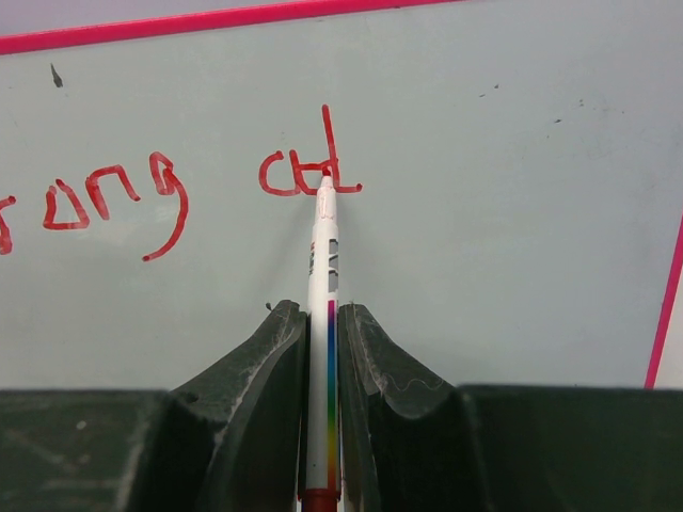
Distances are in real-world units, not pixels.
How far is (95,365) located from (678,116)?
0.285m

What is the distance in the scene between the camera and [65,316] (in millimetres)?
204

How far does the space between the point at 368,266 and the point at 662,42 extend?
0.151m

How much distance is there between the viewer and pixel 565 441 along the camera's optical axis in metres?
0.030

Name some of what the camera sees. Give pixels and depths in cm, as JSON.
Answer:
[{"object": "white marker", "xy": [321, 321], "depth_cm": 13.3}]

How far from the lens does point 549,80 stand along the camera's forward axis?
0.191 m

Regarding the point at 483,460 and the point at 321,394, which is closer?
the point at 483,460

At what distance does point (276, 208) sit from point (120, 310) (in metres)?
0.087

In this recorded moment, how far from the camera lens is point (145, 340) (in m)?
0.218

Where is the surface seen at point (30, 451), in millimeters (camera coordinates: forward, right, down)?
(29, -20, 12)

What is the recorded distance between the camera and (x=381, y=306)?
0.222 meters

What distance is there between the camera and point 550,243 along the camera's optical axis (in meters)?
0.215

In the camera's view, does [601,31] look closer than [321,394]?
No

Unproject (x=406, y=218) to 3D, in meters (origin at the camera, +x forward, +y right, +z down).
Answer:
(0.208, 0.029, -0.017)

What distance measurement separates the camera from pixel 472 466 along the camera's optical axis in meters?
0.030

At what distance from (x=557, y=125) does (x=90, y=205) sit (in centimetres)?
19.8

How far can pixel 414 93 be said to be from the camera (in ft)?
0.623

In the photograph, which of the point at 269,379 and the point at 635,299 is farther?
the point at 635,299
